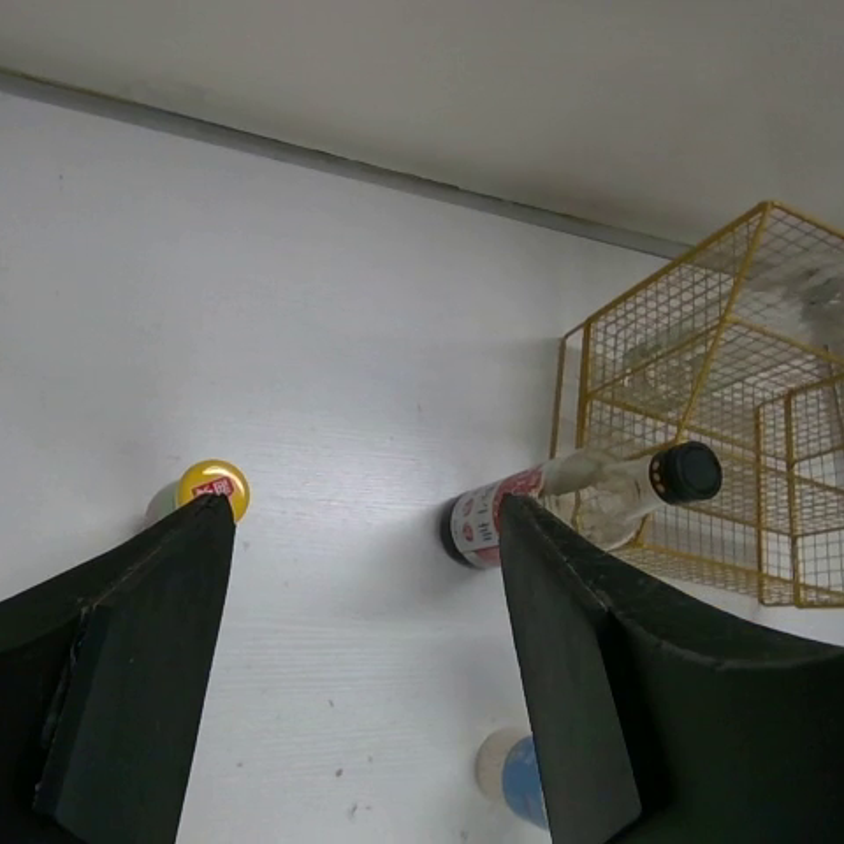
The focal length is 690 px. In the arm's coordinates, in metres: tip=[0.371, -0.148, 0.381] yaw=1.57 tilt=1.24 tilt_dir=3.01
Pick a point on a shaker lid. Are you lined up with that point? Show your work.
Shaker lid: pixel (686, 473)
Where the gripper would land if lowered straight down: (187, 615)
Error right in the image ≈ 0.212 m
Error up in the image ≈ 0.058 m
Image right, in the arm's axes = (cos(yaw), sin(yaw)) = (cos(1.57), sin(1.57)) = (0.001, 1.000)
Image up, in the arm's axes = (-sin(yaw), cos(yaw)) = (-1.000, 0.001)
Move = error right · image right + error up · image up = 0.212 · (0.001, 1.000) + 0.058 · (-1.000, 0.001) = (-0.058, 0.212) m
New position = tip + move = (0.371, -0.148) + (-0.058, 0.212) = (0.313, 0.064) m
Length of the move = √((-0.058)² + 0.212²) = 0.220 m
Lined up (within 0.02 m)? 0.220 ≥ 0.02, so no
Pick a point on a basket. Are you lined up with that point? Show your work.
Basket: pixel (705, 356)
Where the gripper would land if lowered straight down: (187, 615)
Error right in the image ≈ 0.310 m
Error up in the image ≈ 0.168 m
Image right, in the arm's axes = (cos(yaw), sin(yaw)) = (cos(1.57), sin(1.57)) = (0.001, 1.000)
Image up, in the arm's axes = (-sin(yaw), cos(yaw)) = (-1.000, 0.001)
Move = error right · image right + error up · image up = 0.310 · (0.001, 1.000) + 0.168 · (-1.000, 0.001) = (-0.168, 0.310) m
New position = tip + move = (0.371, -0.148) + (-0.168, 0.310) = (0.203, 0.162) m
Length of the move = √((-0.168)² + 0.310²) = 0.353 m
Lined up (within 0.02 m)? 0.353 ≥ 0.02, so no
